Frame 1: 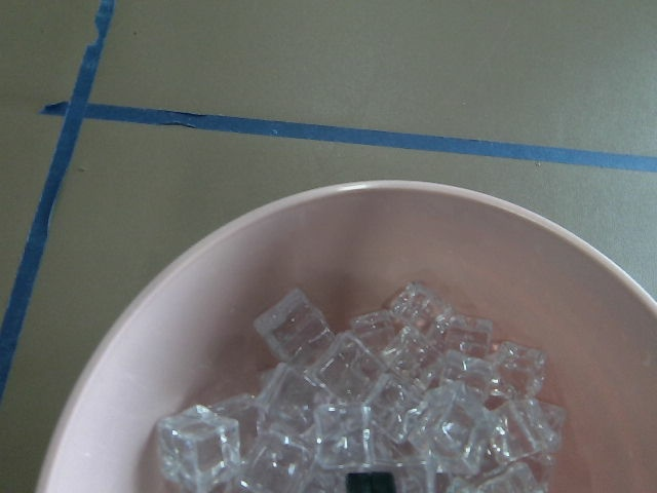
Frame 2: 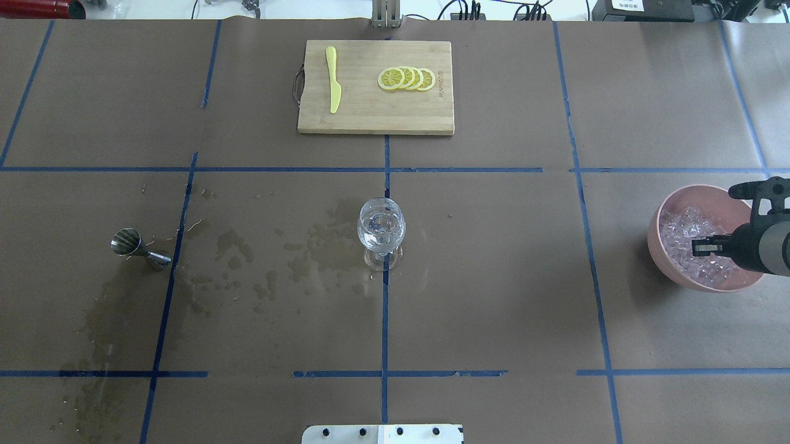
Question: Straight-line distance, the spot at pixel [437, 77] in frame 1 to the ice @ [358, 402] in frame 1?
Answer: 207 mm

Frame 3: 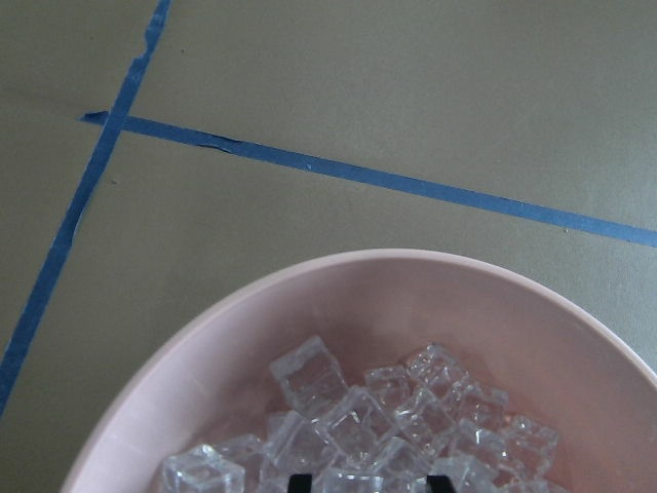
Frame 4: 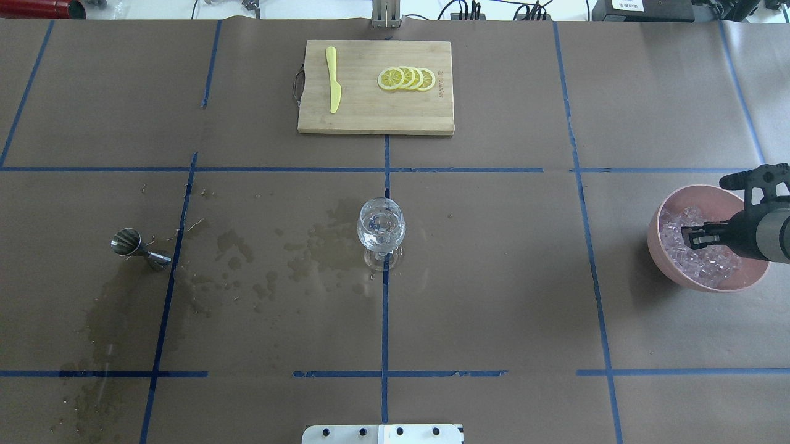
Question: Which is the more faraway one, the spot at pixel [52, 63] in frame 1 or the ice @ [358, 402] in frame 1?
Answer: The spot at pixel [52, 63] in frame 1

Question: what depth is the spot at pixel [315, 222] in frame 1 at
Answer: 167 mm

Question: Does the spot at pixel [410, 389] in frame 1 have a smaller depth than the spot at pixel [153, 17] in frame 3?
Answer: Yep

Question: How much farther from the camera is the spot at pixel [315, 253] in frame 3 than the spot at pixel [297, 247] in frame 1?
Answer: 83 mm

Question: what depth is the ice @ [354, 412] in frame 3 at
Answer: 196 mm

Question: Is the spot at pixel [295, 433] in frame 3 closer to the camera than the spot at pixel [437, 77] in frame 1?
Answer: Yep

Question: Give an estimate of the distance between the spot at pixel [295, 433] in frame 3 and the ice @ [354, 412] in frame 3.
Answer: 26 mm

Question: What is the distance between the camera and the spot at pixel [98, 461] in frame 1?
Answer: 145 mm

